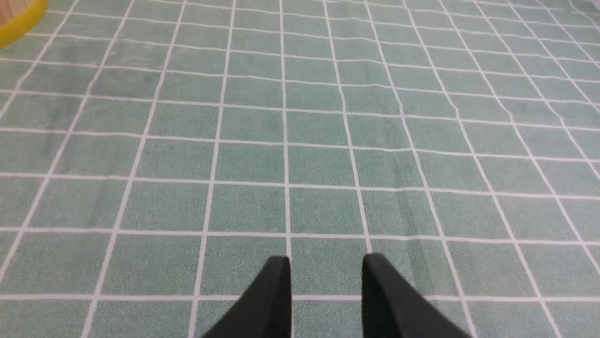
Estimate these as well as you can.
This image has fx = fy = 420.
What's the difference between how far the point at <153, 44> is and how far the point at <191, 126> is from the camera in millimeters? No need to be exact.
Answer:
67
What's the difference between how far the point at <535, 104> is and how far the point at <396, 311> is from the camera in millimeters? No need to be exact.
Answer:
308
What's the difference between how far the point at <521, 263> is and how far the point at <258, 277> is from the camera in millimeters? No need to be exact.
Answer:
164
Measure the straight-line distance from the point at <258, 277> to the point at <396, 311>. Report lengths in millimeters. No need to be exact.
Answer:
34
Depth of the point at <167, 258> from the viewer in millimeters? No need to be exact.
Answer:
236
